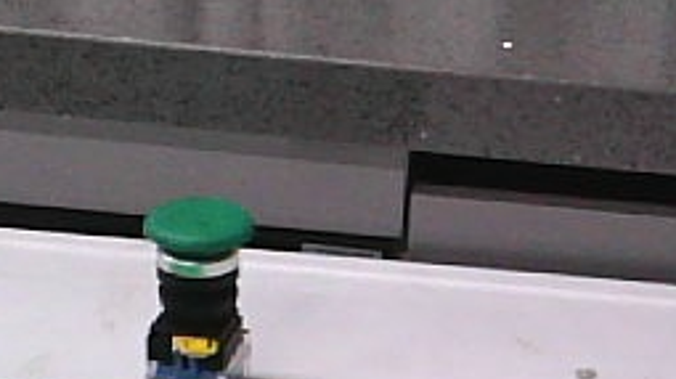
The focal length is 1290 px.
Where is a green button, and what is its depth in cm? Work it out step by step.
Position in the image: (192, 226)
Edges: (144, 227), (253, 227)
Size in the image = 253 - 144 = 109 px
Actual size ≈ 3.8 cm
Distance = focal length * actual size / size in the image = 1290 * 3.8 / 109 = 45.0 cm
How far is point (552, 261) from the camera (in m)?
0.63
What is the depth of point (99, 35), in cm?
59.0
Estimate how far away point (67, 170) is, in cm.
62.1
